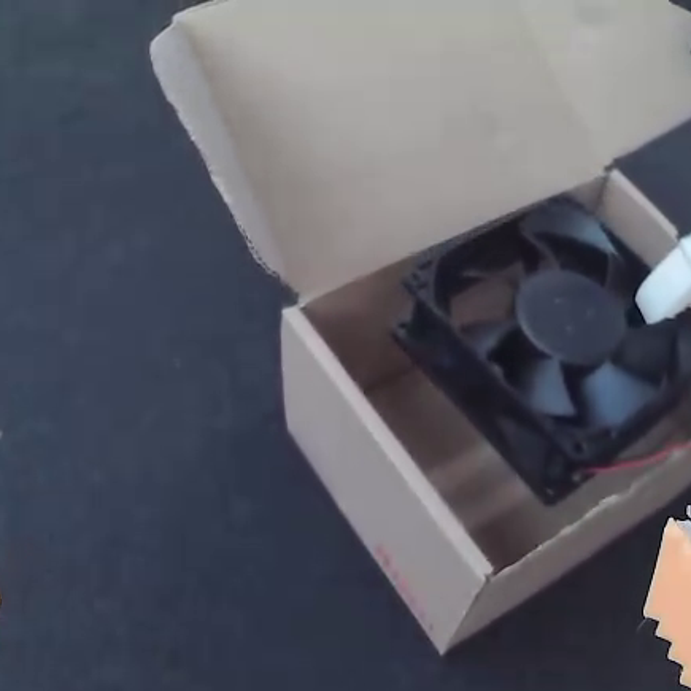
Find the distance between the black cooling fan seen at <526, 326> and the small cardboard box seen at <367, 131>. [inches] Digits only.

4

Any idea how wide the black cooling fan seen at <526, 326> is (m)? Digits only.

0.10

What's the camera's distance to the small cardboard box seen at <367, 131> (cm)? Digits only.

32

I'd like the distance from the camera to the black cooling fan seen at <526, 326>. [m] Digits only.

0.31

